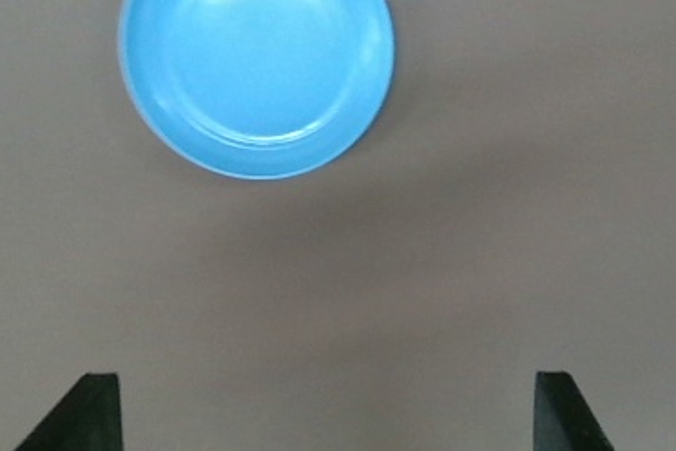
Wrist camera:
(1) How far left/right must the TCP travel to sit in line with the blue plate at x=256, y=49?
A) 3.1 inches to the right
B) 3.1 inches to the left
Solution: B
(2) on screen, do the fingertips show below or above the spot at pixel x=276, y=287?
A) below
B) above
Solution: A
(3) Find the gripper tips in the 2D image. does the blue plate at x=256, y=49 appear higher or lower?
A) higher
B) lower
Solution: A
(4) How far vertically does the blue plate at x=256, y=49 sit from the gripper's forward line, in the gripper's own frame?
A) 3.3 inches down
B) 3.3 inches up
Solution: B
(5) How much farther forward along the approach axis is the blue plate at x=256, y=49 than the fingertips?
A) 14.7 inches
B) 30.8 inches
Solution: A
